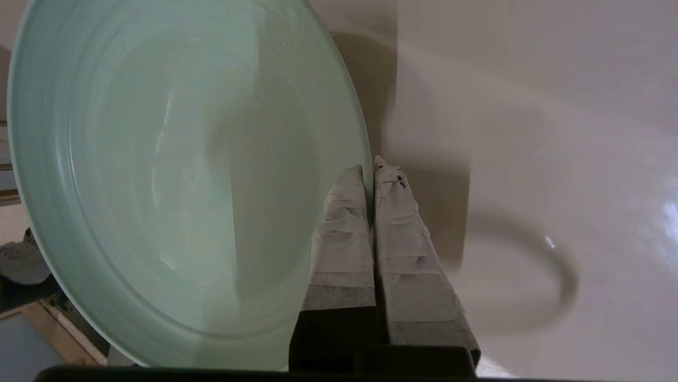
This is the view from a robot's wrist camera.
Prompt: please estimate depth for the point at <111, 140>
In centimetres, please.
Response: 20.7cm

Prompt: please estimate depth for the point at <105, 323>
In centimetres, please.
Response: 20.0cm

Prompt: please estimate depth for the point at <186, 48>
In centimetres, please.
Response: 17.7cm

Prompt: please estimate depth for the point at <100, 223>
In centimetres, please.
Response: 21.4cm

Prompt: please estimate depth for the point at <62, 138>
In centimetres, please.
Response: 19.9cm

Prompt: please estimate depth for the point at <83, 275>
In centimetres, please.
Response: 20.7cm

